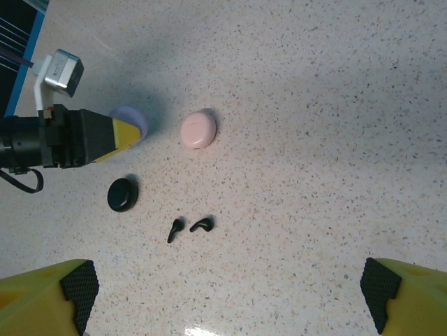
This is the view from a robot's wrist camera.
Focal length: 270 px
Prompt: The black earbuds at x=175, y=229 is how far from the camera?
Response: 331 millimeters

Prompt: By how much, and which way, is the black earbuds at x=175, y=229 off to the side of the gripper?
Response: 62 millimeters left

